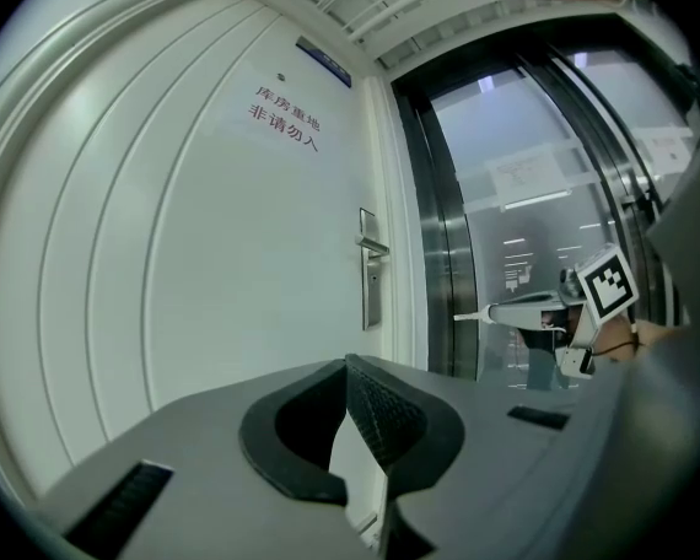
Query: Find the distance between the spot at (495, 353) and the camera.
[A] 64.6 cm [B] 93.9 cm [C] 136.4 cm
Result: A
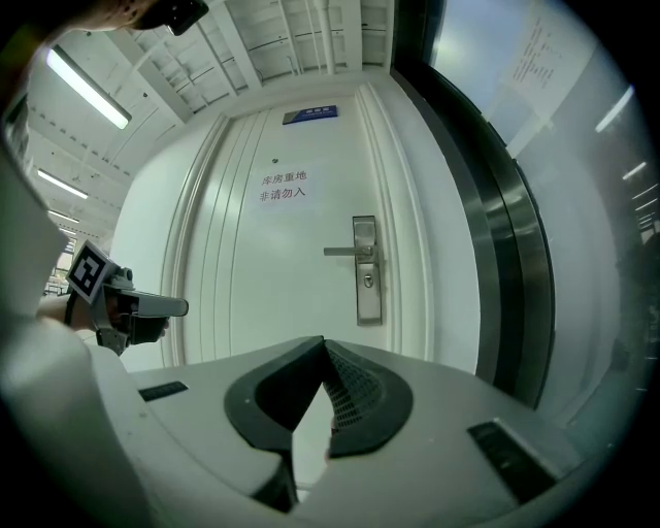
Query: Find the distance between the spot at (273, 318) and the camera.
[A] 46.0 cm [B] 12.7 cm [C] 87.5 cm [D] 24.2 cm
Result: A
